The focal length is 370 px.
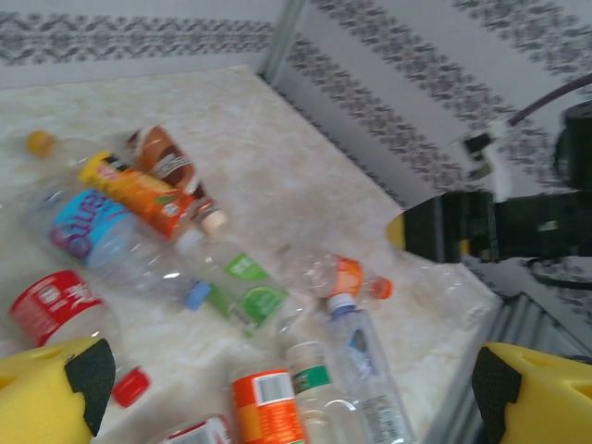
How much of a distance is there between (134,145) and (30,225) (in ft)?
0.506

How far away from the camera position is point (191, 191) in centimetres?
46.5

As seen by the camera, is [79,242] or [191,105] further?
[191,105]

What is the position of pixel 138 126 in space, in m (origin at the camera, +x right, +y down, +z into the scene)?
(-0.235, -0.153, 0.561)

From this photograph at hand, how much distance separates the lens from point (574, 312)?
0.647 meters

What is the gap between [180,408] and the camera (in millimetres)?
342

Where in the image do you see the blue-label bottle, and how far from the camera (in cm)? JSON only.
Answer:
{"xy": [88, 227], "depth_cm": 34.9}

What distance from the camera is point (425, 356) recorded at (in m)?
0.499

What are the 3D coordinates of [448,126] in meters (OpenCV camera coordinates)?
(0.294, -0.183, 0.671)

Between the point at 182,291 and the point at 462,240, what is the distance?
0.271m

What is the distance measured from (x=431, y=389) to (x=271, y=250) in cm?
27.9

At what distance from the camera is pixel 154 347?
1.203 ft

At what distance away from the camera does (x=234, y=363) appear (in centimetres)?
39.0

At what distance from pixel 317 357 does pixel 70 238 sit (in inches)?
10.80

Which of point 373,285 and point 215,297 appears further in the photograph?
point 373,285

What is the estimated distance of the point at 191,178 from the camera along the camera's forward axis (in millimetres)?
468

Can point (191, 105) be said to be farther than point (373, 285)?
Yes

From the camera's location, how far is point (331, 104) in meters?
0.810
